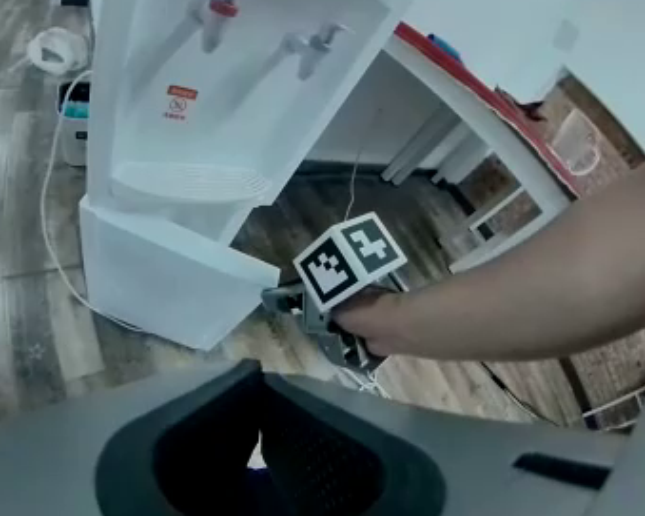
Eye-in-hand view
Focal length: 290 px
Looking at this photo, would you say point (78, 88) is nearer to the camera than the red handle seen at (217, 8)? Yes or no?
no
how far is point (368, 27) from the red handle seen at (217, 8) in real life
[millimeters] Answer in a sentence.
Measured in 3D, the distance from the red handle seen at (217, 8) to point (368, 27) is 176 mm.
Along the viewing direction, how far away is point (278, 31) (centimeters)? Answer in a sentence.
From where the picture was taken, point (278, 31) is about 23.8 cm away.
